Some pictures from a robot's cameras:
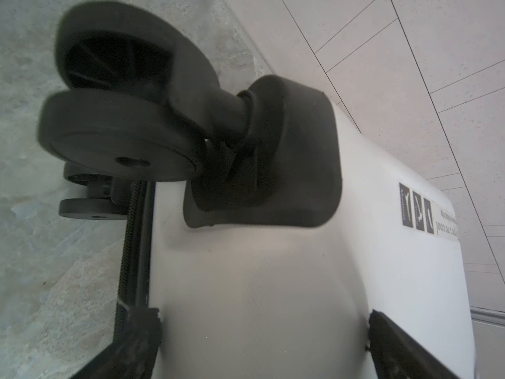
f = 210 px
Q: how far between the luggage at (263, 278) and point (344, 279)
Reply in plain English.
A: roughly 1.5 inches
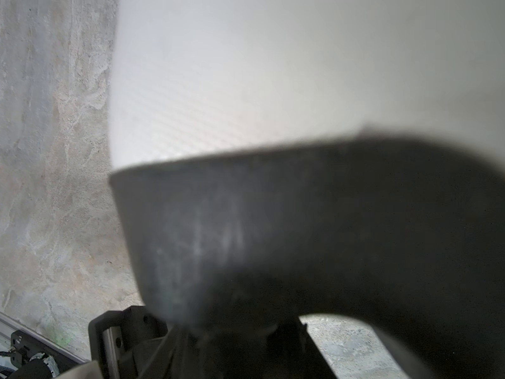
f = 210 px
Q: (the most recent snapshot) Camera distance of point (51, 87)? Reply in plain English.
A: Close to 12.7 inches.
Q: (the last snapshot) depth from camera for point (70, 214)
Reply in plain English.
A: It's about 12.9 inches away.
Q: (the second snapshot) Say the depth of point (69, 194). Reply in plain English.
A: That's 12.9 inches.
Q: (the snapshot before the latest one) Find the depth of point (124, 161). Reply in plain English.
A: 3.1 inches from the camera.
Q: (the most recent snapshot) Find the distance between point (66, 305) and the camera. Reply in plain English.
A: 13.5 inches from the camera.
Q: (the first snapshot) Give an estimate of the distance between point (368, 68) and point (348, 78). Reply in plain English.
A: Around 1.3 inches.
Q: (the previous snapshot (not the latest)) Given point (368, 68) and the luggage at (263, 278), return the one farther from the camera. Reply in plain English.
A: Point (368, 68) is further.
